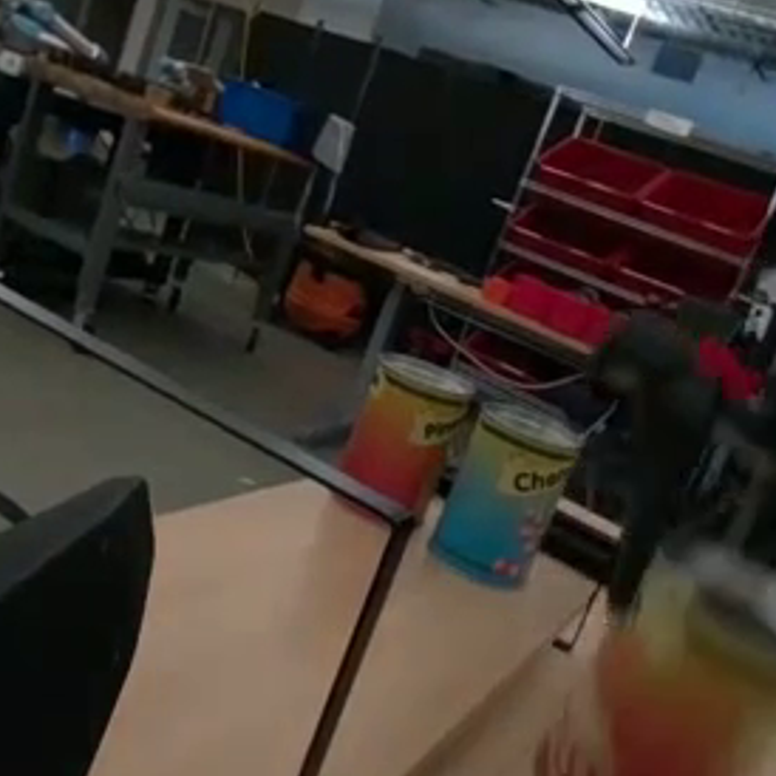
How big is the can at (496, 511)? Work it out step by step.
Real size ≈ 11.1 cm
Endpoints: (470, 576), (537, 414)
Apparent size = √((537 − 470)² + (576 − 414)²) = 175 px
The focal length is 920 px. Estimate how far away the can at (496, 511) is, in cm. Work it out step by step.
Distance = focal length × real size ÷ apparent size = 920 × 11.1 ÷ 175 = 58.4 cm
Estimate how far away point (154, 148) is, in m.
3.971
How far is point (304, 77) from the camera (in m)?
4.412
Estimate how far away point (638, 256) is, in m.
3.977
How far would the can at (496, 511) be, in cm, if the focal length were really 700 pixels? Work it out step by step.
Distance = focal length × real size ÷ apparent size = 700 × 11.1 ÷ 175 = 44.4 cm
